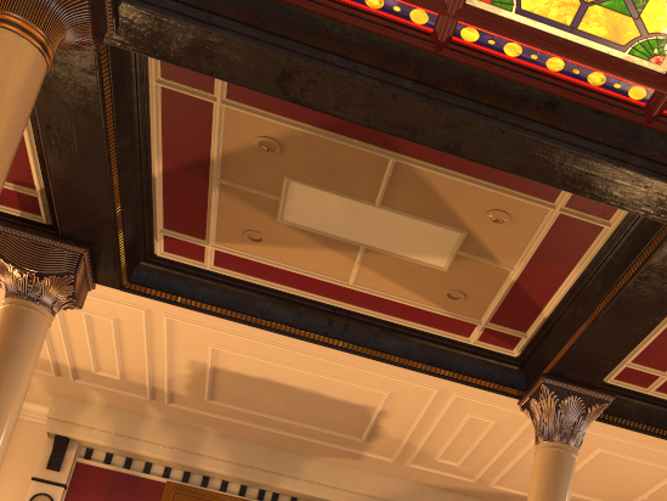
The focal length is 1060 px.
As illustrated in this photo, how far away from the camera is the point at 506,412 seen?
10418mm

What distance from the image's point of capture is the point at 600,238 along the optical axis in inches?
287

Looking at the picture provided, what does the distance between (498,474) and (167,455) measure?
153 inches

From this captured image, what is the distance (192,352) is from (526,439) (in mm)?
3520

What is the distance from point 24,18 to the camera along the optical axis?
562 cm

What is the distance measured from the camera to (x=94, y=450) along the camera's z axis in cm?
1292

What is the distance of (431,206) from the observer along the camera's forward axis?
7500 mm

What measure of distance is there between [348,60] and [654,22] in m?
1.62

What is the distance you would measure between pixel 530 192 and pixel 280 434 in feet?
20.1

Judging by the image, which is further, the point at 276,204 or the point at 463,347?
the point at 463,347

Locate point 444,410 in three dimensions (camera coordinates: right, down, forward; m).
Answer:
(1.10, 1.57, 10.65)

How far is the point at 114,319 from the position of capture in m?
10.6

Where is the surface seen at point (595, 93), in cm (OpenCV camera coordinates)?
(145, -87, 613)

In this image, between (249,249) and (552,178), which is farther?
(249,249)

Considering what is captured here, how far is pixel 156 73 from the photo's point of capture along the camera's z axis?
23.1ft

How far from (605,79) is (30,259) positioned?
4.50m

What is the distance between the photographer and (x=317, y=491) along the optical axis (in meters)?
12.6

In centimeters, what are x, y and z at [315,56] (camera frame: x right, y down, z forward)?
(-9, -100, 612)

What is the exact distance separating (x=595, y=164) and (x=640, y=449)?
518 centimetres

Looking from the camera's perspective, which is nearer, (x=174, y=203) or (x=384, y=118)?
(x=384, y=118)

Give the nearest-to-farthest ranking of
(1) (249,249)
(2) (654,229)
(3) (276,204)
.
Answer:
(2) (654,229) → (3) (276,204) → (1) (249,249)

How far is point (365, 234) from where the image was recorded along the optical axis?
8004 millimetres

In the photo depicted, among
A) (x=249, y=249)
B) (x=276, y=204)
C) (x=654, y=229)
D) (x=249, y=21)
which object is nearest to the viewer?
(x=249, y=21)
